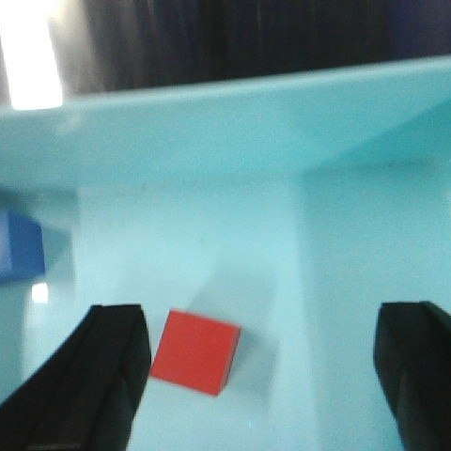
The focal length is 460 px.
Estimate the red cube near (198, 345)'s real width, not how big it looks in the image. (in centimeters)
3.8
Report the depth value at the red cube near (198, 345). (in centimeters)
23.3
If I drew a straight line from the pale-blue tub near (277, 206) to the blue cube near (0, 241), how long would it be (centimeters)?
15.7
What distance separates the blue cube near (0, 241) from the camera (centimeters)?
25.5
